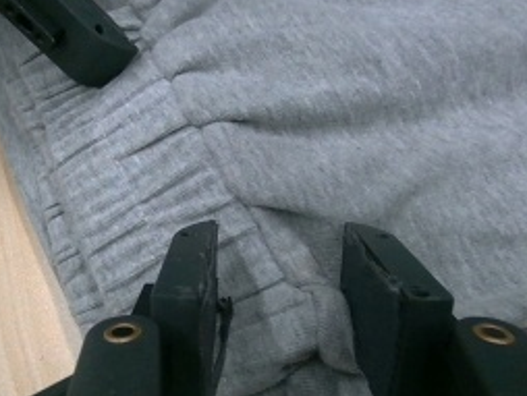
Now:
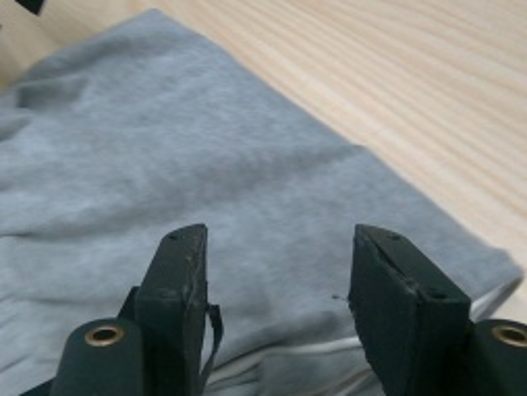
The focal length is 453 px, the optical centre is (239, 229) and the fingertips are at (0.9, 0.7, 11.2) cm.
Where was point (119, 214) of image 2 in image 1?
[364, 102]
